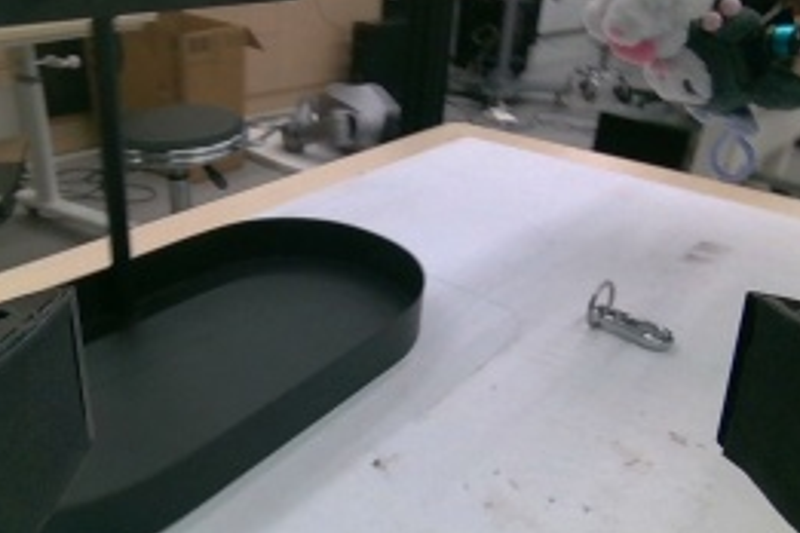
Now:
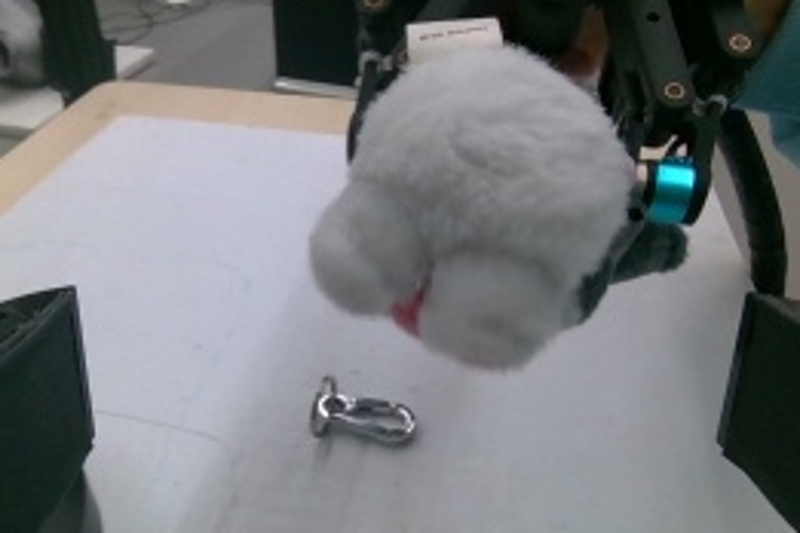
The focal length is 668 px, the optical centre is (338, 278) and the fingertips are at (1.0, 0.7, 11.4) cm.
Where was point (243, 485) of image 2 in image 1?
[524, 334]
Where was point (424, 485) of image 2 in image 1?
[670, 374]
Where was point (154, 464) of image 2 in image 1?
[461, 308]
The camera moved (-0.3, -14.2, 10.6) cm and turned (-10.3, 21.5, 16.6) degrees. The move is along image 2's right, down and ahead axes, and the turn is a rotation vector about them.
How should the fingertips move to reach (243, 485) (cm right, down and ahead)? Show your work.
In image 1: (524, 334)
Lens distortion: small
With the camera's turn undone = (524, 334) rotated by (10.3, -21.5, -16.6) degrees = (262, 196)
Disparity in y = 196 - 485 = -289 px
Pixels from centre = 196 - 278 = -82 px
Depth = (focal length · move down - pixels from centre · move ahead) / disparity = (668 · (-14.2) - (-82) · 10.6) / (-289) = (-9485.6 - (-869.2)) / (-289) = -8616.4 / (-289) = 29.8 cm
Right of the camera = (x - centre x) · depth / focal length = (243 - 338) · 29.8 / 668 = -4.2 cm
Down from the camera = (y - centre y) · depth / focal length = (485 - 278) · 29.8 / 668 = 9.2 cm
From the fingertips = (right, down, depth) - fingertips = (-4.2, 9.2, 29.8) - (1.0, 0.7, 11.4) = (-5.2, 8.5, 18.4) cm
Between the fingers? no
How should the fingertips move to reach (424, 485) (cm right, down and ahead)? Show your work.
In image 1: (670, 374)
Lens distortion: small
With the camera's turn undone = (670, 374) rotated by (10.3, -21.5, -16.6) degrees = (394, 195)
Disparity in y = 195 - 485 = -290 px
Pixels from centre = 195 - 278 = -83 px
Depth = (focal length · move down - pixels from centre · move ahead) / disparity = (668 · (-14.2) - (-83) · 10.6) / (-290) = (-9485.6 - (-879.8)) / (-290) = -8605.8 / (-290) = 29.7 cm
Right of the camera = (x - centre x) · depth / focal length = (424 - 338) · 29.7 / 668 = 3.8 cm
Down from the camera = (y - centre y) · depth / focal length = (485 - 278) · 29.7 / 668 = 9.2 cm
From the fingertips = (right, down, depth) - fingertips = (3.8, 9.2, 29.7) - (1.0, 0.7, 11.4) = (2.8, 8.5, 18.3) cm
Between the fingers? no
